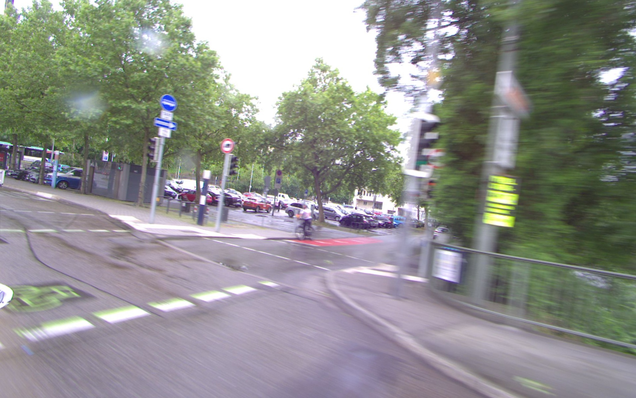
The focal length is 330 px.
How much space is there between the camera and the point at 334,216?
45.1m

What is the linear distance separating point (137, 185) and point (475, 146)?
2369 cm

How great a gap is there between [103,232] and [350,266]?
754cm

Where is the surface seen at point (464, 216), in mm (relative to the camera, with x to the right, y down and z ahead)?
(3423, 191, 7730)

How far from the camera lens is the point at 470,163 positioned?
8087mm

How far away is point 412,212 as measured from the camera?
5.84m

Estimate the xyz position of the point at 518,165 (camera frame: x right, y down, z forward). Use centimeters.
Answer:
(385, -79, 632)

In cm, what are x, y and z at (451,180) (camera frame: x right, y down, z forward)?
(310, -62, 766)

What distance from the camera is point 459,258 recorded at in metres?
5.37

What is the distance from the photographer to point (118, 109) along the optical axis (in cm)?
1812

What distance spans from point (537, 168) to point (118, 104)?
1823 centimetres

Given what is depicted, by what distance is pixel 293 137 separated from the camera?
3448cm

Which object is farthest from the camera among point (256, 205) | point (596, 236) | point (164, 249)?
point (256, 205)

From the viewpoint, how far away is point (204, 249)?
9169 millimetres

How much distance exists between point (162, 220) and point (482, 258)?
13851 mm

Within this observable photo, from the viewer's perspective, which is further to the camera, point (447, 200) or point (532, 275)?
point (447, 200)

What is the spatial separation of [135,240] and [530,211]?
9968mm

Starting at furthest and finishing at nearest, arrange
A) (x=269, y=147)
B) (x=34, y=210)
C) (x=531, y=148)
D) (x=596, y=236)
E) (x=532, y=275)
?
(x=269, y=147), (x=34, y=210), (x=596, y=236), (x=531, y=148), (x=532, y=275)

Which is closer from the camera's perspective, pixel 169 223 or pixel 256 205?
pixel 169 223

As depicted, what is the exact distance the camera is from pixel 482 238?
574cm

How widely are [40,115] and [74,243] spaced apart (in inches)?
803

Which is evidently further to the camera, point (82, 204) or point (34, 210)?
point (82, 204)

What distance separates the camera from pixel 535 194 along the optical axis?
703 cm
